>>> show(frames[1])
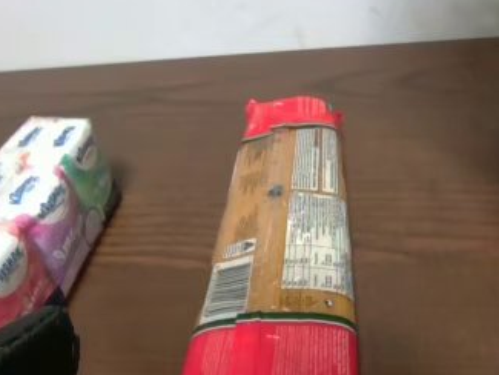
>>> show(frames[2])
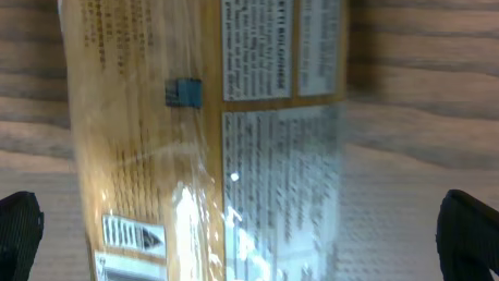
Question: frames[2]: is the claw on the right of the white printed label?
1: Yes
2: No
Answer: 2

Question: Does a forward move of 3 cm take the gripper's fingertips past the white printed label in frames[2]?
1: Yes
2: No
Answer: 1

